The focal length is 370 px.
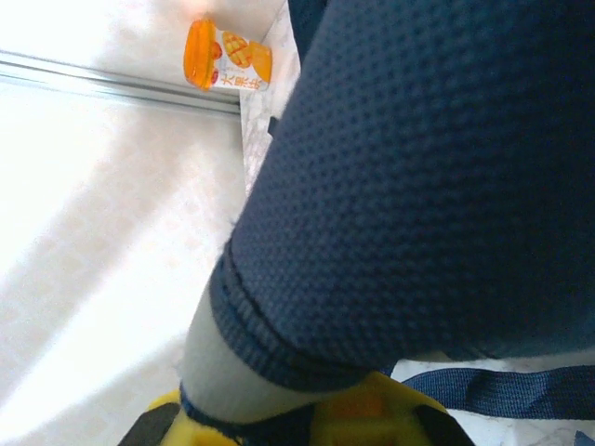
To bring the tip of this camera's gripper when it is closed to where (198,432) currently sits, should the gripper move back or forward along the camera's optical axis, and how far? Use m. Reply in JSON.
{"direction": "back", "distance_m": 0.035}

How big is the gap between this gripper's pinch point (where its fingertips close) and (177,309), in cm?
55.7

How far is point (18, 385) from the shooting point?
48.6 cm

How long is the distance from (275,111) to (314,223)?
0.51m

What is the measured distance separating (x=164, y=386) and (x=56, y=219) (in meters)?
0.31

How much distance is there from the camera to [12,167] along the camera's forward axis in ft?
1.78

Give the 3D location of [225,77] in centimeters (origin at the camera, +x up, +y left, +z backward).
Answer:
(20.9, 10.1, -51.3)

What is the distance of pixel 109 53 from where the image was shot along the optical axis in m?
0.56

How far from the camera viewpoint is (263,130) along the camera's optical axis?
569 mm

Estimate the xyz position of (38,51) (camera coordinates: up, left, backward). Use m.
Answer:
(0.262, 0.388, -0.543)

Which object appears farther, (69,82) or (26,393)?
(69,82)

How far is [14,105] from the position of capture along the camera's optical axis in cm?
56.1

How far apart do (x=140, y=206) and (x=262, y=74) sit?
0.30m

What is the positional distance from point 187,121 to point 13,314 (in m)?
0.42

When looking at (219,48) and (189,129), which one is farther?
(189,129)

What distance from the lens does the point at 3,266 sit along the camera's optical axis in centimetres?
50.9

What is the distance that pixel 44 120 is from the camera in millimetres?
576

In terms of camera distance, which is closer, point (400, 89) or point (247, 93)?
point (400, 89)

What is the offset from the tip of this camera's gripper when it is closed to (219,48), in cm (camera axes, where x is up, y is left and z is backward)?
(27.8, 10.6, -40.4)

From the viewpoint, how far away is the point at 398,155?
0.04m

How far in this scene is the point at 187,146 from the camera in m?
0.68

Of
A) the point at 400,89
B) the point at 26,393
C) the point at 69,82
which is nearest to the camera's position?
the point at 400,89

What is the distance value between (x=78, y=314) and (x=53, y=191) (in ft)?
0.63

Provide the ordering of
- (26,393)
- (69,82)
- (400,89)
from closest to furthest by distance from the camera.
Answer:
(400,89), (26,393), (69,82)

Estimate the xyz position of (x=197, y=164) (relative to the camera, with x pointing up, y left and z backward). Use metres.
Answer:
(0.114, 0.186, -0.682)

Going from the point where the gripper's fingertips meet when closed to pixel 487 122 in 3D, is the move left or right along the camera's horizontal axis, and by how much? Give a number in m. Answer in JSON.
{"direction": "right", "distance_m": 0.021}

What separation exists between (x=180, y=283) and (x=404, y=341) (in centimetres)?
60.7
